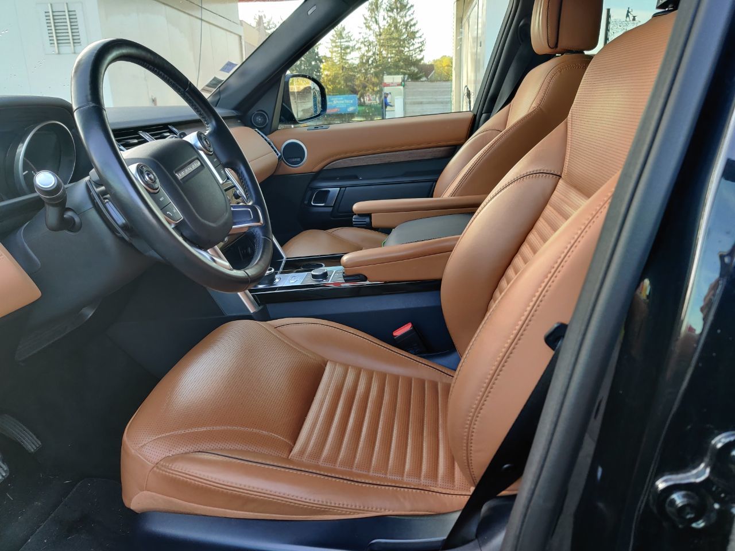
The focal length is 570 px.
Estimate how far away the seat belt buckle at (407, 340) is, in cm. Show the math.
Opposite edges: (403, 324), (420, 354)
True size ≈ 6.8 cm
Size in pixels = √((420 - 403)² + (354 - 324)²) = 34 px
Depth = focal length × true size / size in pixels = 570 × 6.8 / 34 = 114.0 cm
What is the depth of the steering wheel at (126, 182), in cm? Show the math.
Opposite edges: (89, 44), (251, 287)
True size ≈ 41.4 cm
Size in pixels = √((251 - 89)² + (287 - 44)²) = 292 px
Depth = focal length × true size / size in pixels = 570 × 41.4 / 292 = 80.8 cm
